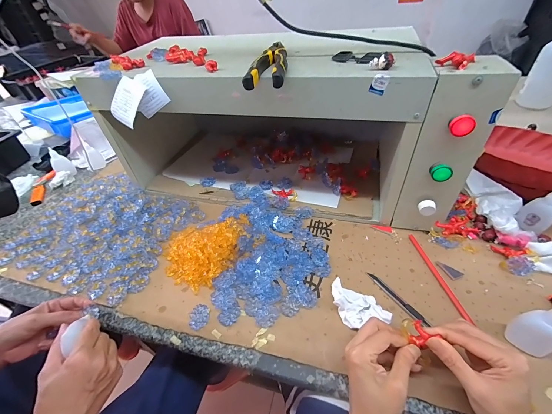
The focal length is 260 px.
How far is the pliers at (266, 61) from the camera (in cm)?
37.7
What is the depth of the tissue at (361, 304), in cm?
38.5
